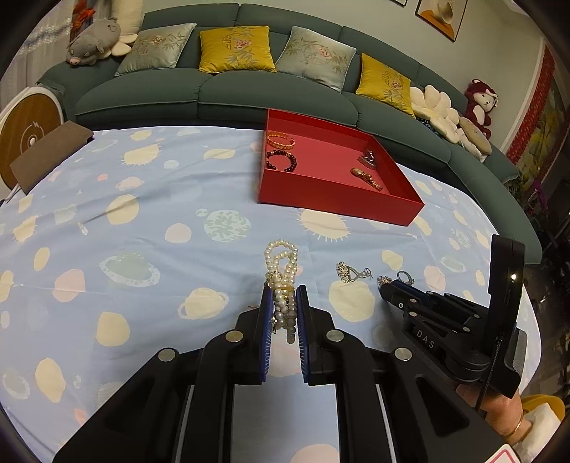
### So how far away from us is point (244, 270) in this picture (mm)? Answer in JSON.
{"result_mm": 207}

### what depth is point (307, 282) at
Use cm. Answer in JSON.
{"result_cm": 21.4}

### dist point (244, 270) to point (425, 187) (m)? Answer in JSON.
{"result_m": 0.465}

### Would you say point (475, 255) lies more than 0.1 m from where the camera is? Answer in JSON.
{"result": true}

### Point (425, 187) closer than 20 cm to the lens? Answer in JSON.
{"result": false}

